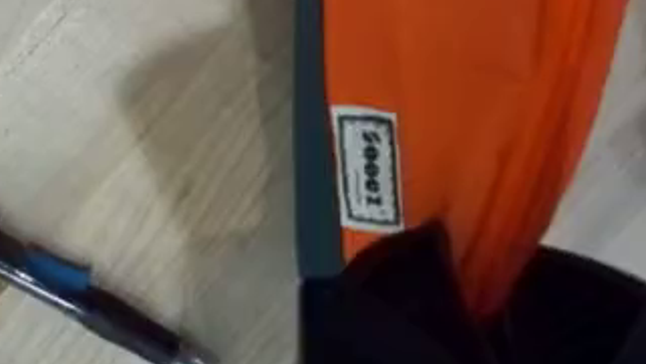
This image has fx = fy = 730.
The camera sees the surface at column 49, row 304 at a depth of 24.1 cm.
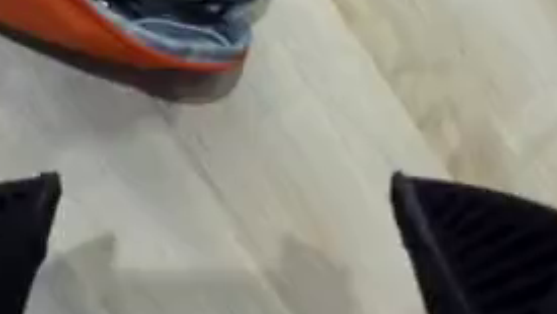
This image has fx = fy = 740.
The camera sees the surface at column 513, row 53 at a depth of 51.5 cm.
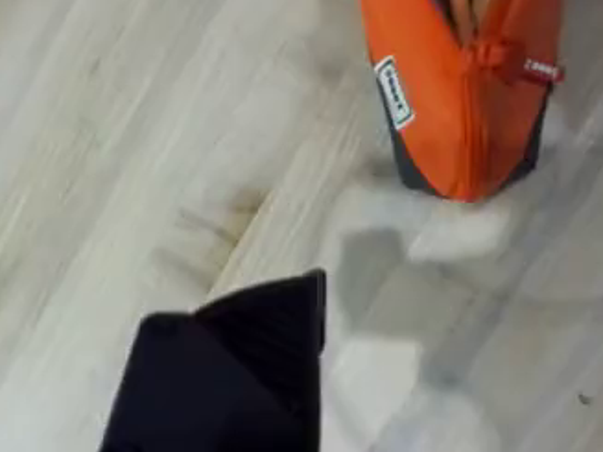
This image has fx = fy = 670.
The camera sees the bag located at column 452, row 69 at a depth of 31.1 cm.
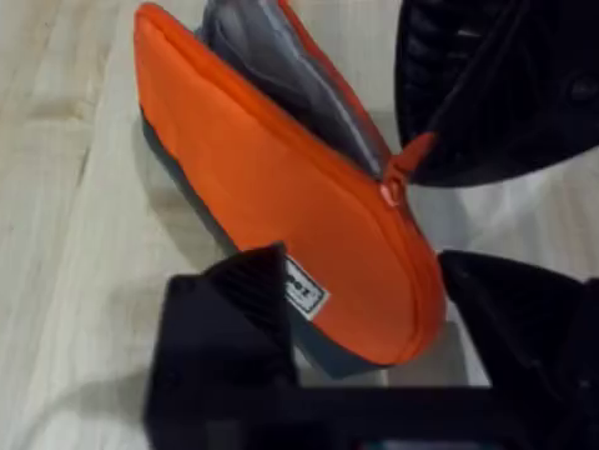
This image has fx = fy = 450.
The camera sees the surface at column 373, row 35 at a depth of 36.3 cm.
